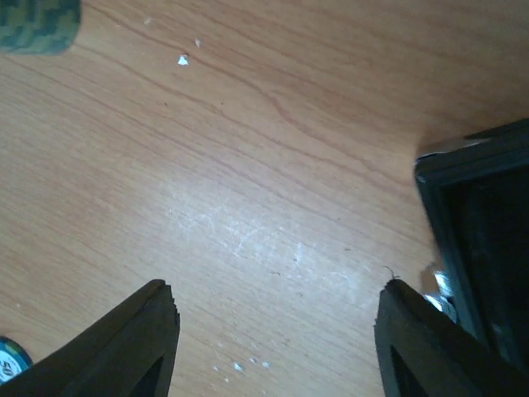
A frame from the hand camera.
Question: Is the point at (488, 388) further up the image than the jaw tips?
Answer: no

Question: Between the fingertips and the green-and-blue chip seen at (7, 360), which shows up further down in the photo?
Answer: the green-and-blue chip seen at (7, 360)

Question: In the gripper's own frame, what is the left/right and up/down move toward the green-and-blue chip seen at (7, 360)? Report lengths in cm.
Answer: left: 16.7, down: 14.0

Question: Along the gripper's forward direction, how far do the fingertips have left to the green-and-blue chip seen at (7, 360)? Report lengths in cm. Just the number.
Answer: 8.3

